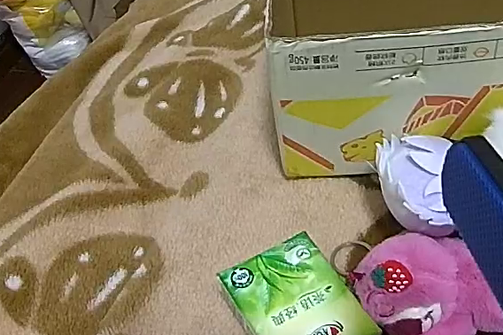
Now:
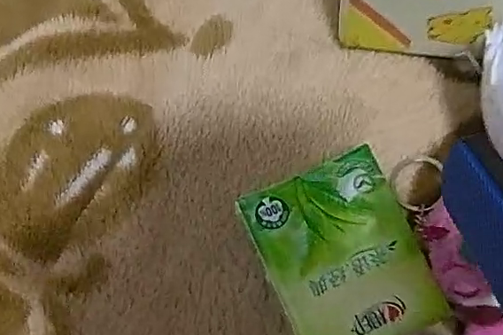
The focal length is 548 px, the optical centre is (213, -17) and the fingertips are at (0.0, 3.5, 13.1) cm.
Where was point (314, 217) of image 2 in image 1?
[271, 277]
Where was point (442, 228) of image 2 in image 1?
[360, 273]
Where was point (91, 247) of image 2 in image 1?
[117, 329]
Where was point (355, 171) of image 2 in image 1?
[297, 247]
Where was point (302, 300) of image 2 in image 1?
[268, 330]
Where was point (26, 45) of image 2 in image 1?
[55, 202]
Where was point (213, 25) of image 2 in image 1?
[195, 177]
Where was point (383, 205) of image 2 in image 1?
[319, 265]
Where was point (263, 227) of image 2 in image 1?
[236, 287]
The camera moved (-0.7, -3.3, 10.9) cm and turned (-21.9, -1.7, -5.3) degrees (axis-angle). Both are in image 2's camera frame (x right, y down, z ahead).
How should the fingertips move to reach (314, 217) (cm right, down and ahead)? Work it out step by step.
Same point in image 1: (271, 277)
Lens distortion: too large to triangulate
Estimated depth: about 17.6 cm
Right of the camera: about 3.5 cm
Down from the camera: about 8.1 cm
Offset = (right, down, depth) - fingertips = (3.5, 8.1, 17.6) - (0.0, 3.5, 13.1) = (3.5, 4.6, 4.5) cm
Between the fingers? no
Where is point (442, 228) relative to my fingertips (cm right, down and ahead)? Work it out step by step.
Same point in image 1: (360, 273)
Lens distortion: too large to triangulate
Estimated depth: about 16.4 cm
Right of the camera: about 7.9 cm
Down from the camera: about 8.5 cm
Offset = (right, down, depth) - fingertips = (7.9, 8.5, 16.4) - (0.0, 3.5, 13.1) = (7.9, 5.0, 3.3) cm
Between the fingers? no
